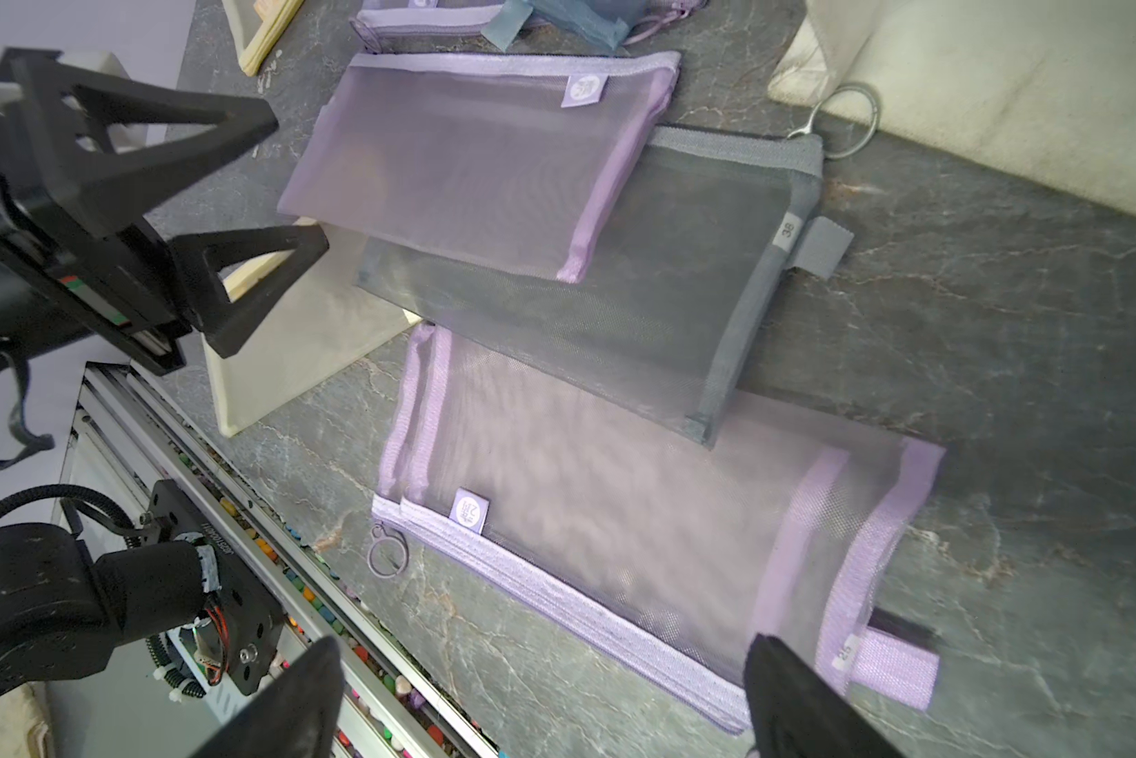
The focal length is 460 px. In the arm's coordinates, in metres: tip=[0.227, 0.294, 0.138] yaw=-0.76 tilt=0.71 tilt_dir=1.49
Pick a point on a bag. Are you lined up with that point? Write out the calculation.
Bag: at (674, 547)
Going straight down, the gripper lands at: (679, 546)
Gap right in the picture ≈ -0.002 m
Gap up in the picture ≈ -0.001 m
Picture right, in the arm's axes = (cos(yaw), sin(yaw)) = (cos(-0.76), sin(-0.76)) = (0.725, -0.689)
Picture up, in the arm's axes = (-sin(yaw), cos(yaw)) = (0.689, 0.725)
Move = gap right · picture right + gap up · picture up = -0.002 · (0.725, -0.689) + (-0.001) · (0.689, 0.725) = (-0.002, 0.001) m
New position = tip + move = (0.227, 0.294) + (-0.002, 0.001) = (0.225, 0.295) m
Distance to move = √((-0.002)² + 0.001²) = 0.002 m
Lined up (within 0.02 m)? 0.002 < 0.02, so yes
